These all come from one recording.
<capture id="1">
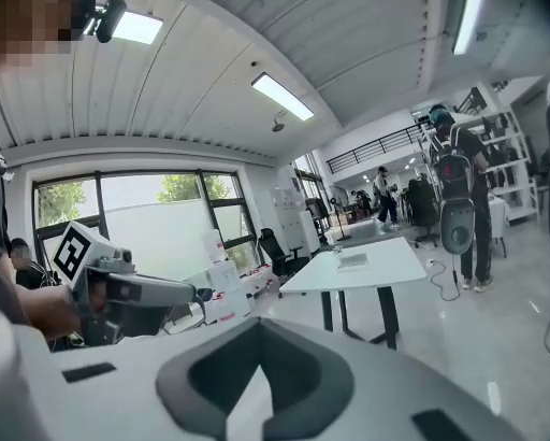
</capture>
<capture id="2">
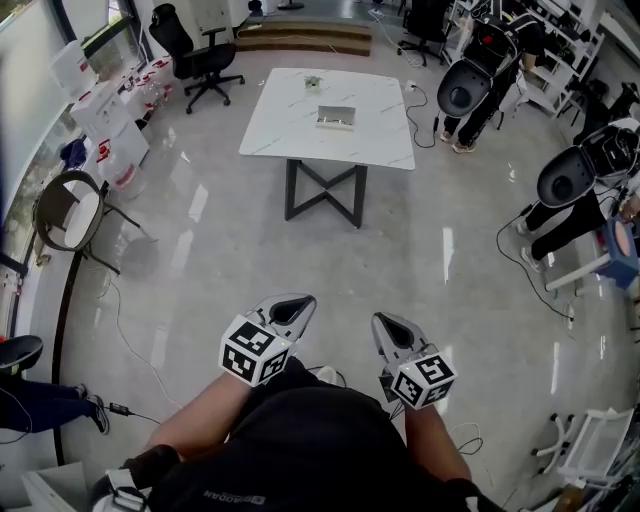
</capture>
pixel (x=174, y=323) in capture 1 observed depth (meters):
1.45
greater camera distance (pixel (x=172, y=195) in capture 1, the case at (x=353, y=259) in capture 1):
pixel (x=172, y=195) in capture 1
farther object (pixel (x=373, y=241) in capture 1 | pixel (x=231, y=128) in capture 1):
pixel (x=373, y=241) in capture 1
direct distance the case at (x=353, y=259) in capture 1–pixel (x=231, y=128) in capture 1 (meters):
2.66
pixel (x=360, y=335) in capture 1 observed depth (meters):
1.11
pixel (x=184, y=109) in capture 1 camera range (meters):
1.68
